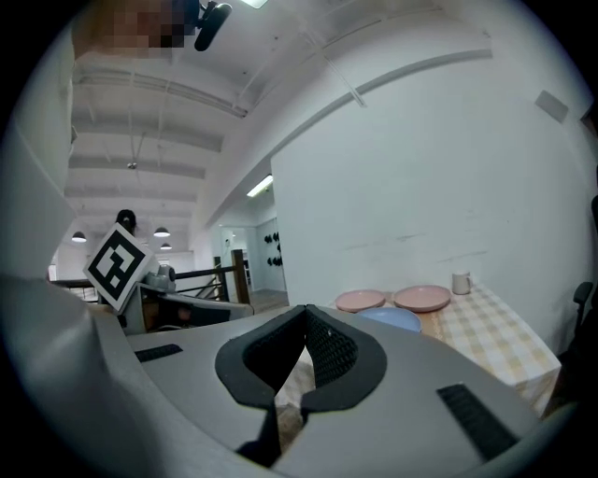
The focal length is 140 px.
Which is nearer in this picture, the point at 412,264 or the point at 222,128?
the point at 412,264

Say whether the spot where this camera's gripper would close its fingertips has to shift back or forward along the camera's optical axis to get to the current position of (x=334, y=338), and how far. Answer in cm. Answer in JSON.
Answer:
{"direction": "back", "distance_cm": 3.5}

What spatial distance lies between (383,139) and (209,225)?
13.525ft

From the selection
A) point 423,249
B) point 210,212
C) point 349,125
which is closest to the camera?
point 423,249

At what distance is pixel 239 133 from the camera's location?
6.224ft

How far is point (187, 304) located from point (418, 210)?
2.829 ft

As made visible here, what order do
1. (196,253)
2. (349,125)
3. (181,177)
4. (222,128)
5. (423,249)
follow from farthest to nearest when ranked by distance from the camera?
(196,253) > (181,177) > (222,128) > (349,125) > (423,249)

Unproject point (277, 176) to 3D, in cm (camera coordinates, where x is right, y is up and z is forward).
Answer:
(-24.3, 56.7, 128.7)

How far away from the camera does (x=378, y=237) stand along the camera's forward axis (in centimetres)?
72.4

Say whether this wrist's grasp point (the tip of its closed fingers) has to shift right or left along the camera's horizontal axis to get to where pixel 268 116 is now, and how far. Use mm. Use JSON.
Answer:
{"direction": "left", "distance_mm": 406}

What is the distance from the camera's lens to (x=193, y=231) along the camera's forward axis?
15.223ft

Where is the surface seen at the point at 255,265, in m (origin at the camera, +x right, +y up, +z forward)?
(-1.679, -1.056, 4.766)

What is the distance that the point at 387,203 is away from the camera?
27.09 inches

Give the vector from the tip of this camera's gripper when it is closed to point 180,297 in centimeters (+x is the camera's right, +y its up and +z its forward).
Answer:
(-12.3, -1.3, 0.9)

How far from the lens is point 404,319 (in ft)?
1.166

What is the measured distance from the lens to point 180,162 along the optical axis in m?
2.780

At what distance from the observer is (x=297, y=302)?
1115 millimetres

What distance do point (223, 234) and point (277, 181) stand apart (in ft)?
12.832

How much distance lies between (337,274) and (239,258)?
170.5 centimetres

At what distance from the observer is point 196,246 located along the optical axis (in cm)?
481.8

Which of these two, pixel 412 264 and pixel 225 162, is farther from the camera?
pixel 225 162

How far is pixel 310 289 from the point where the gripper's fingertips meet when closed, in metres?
0.999

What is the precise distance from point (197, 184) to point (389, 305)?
5390mm

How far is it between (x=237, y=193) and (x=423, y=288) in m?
2.426

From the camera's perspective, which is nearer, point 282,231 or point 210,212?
point 282,231

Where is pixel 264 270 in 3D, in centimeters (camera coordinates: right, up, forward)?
(-130.5, -118.1, 463.6)

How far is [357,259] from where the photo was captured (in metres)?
0.807
